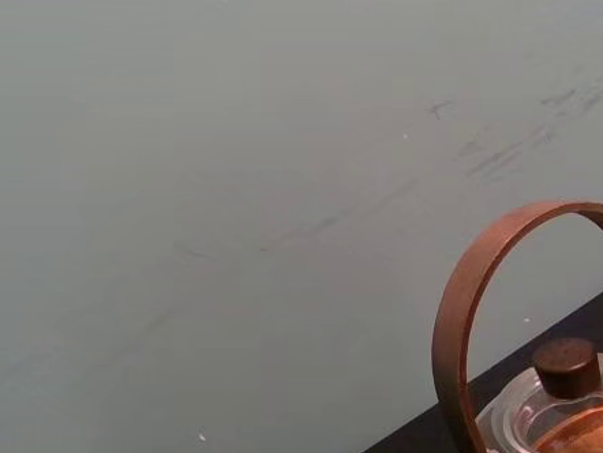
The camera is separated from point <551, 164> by 44.0 centimetres.
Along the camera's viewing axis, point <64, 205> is 38.0 centimetres out.
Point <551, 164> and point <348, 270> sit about 19.6 centimetres from each other.
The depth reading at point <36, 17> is 35.8 centimetres.
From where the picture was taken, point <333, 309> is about 42.6 centimetres away.
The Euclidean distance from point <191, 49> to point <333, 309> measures 21.6 centimetres.
